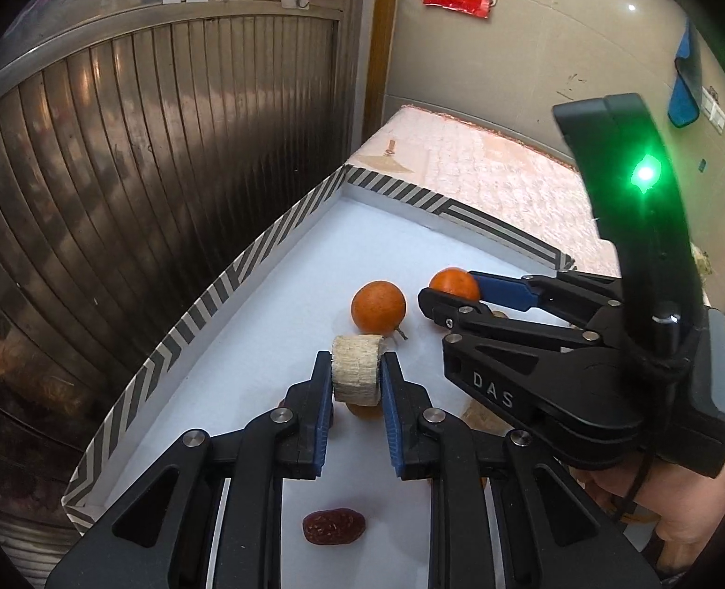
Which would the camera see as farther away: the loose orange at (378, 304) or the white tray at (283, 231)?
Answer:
white tray
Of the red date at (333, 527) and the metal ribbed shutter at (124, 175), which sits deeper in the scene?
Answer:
metal ribbed shutter
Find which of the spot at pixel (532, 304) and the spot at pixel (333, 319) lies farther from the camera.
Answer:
spot at pixel (333, 319)
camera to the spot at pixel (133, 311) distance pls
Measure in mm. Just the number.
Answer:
232
